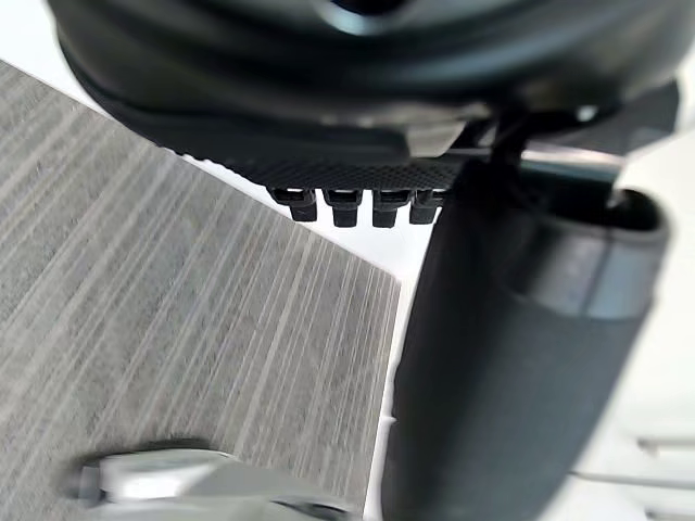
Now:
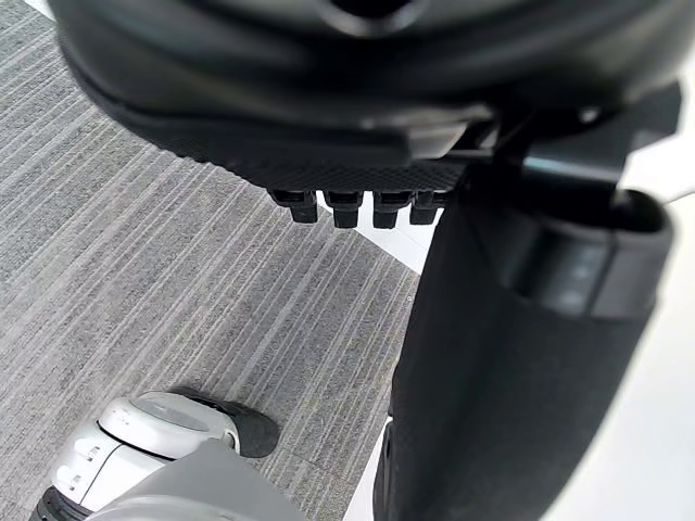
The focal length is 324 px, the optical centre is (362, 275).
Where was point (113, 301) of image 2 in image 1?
[120, 336]
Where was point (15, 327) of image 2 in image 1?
[20, 382]
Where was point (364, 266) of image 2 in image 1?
[339, 269]
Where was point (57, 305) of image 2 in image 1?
[61, 351]
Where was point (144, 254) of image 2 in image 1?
[141, 285]
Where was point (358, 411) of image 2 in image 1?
[361, 392]
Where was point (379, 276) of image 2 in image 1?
[353, 275]
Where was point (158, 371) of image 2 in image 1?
[182, 396]
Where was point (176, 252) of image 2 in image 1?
[171, 278]
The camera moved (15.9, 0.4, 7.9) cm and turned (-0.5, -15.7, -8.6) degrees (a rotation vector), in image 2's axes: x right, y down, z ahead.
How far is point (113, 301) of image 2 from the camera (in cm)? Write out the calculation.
Match in image 1: (120, 336)
Lens distortion: small
With the camera's turn undone = (120, 336) rotated by (0.5, 15.7, 8.6) degrees = (232, 299)
Parallax in x = 232 - 113 = 119 px
Pixels from centre = 232 - 362 = -130 px
Depth = (focal length · move right - pixels from centre · move ahead) / parallax = (324 · 15.9 - (-130) · 7.9) / 119 = (5151.6 - (-1027)) / 119 = 6178.6 / 119 = 51.9 cm
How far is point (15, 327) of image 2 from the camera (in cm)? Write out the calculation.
Match in image 1: (20, 382)
Lens distortion: small
With the camera's turn undone = (20, 382) rotated by (0.5, 15.7, 8.6) degrees = (160, 322)
Parallax in x = 160 - 15 = 145 px
Pixels from centre = 160 - 362 = -202 px
Depth = (focal length · move right - pixels from centre · move ahead) / parallax = (324 · 15.9 - (-202) · 7.9) / 145 = (5151.6 - (-1595.8)) / 145 = 6747.4 / 145 = 46.5 cm
